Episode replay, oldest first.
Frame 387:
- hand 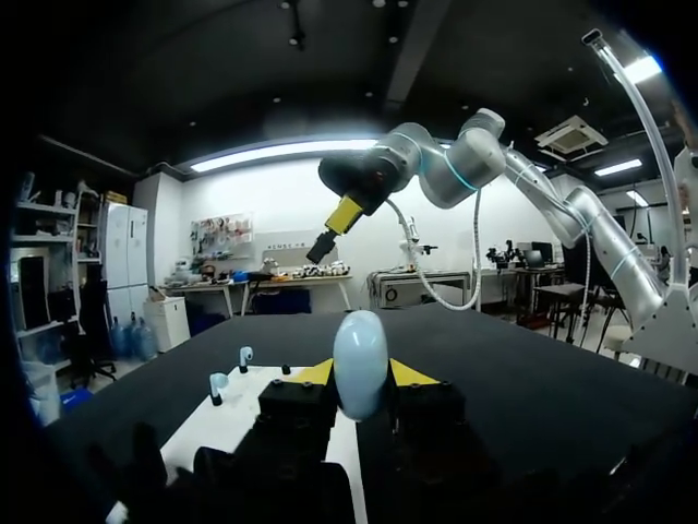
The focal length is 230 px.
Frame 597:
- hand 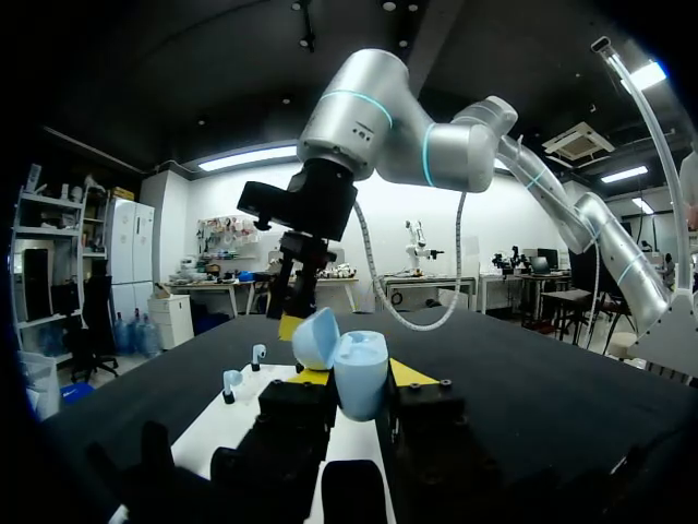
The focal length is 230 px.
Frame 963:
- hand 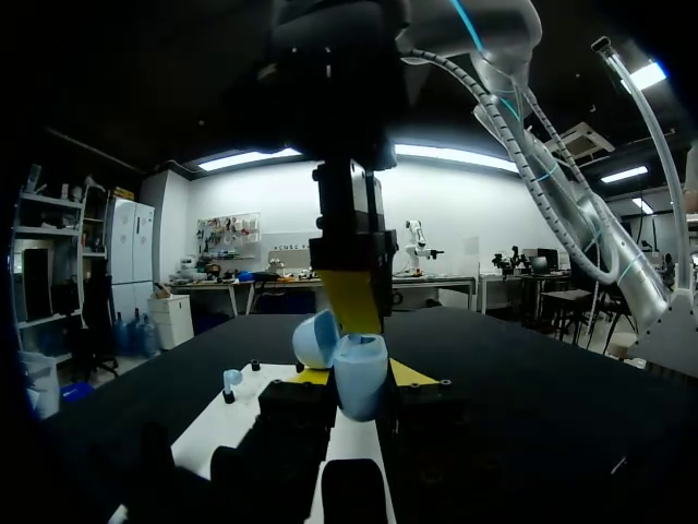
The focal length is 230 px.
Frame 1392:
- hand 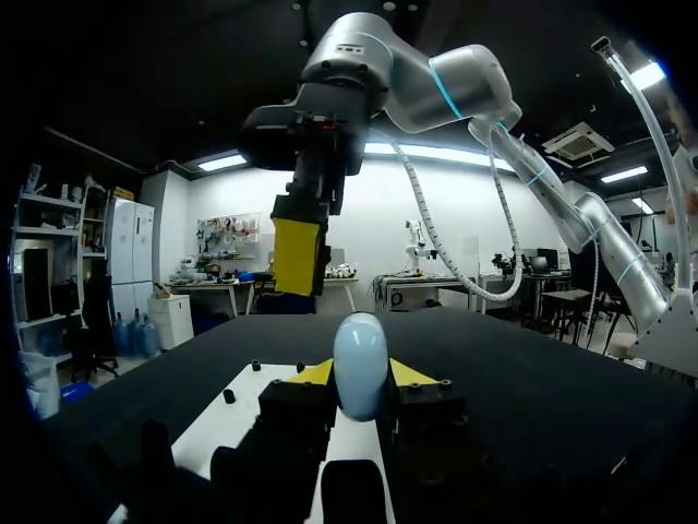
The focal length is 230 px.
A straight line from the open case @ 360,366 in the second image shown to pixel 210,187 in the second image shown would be 4.12 meters long.
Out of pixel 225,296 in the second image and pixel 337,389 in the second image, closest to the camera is pixel 337,389 in the second image.
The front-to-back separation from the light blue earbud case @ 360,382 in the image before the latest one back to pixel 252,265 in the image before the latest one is 2.88 meters.
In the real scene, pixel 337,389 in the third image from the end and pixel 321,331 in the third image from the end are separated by 0.03 meters, point to point.
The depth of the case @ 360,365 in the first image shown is 0.08 meters.
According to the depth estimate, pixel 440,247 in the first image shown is 3.15 meters from the camera.
